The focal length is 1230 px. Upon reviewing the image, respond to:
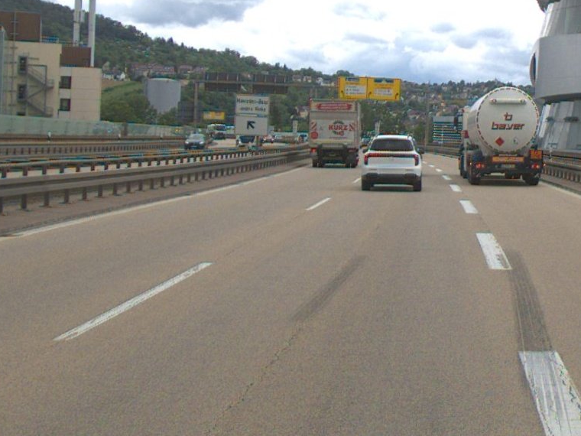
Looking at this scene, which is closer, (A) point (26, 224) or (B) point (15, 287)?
(B) point (15, 287)

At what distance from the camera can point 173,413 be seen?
725cm

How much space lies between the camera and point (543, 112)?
42.1 m

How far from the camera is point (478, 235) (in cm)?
2048

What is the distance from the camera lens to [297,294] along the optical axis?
12.5 m

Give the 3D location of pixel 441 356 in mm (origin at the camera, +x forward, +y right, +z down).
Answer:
(8981, 1097, 955)

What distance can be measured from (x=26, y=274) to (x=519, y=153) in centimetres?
3062

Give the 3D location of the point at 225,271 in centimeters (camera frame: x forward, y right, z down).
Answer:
(1470, -75, 60)

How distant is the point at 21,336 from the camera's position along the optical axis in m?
10.1

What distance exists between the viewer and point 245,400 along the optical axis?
7553 mm

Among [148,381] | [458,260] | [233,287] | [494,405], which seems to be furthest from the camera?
[458,260]

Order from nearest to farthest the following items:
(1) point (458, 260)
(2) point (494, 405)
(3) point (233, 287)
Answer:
(2) point (494, 405) → (3) point (233, 287) → (1) point (458, 260)

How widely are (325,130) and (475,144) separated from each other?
55.9ft

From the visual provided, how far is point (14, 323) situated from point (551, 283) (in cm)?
597

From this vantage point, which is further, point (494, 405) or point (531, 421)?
point (494, 405)

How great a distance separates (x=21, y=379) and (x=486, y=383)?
9.85 feet

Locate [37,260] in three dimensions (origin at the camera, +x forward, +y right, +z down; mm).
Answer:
(16201, -3161, 492)

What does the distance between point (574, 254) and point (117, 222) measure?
917 centimetres

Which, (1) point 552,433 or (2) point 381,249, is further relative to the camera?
(2) point 381,249

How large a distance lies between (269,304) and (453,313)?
5.98ft

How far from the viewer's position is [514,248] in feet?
58.2

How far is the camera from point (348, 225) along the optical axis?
22.7m

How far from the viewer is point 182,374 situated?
837 cm
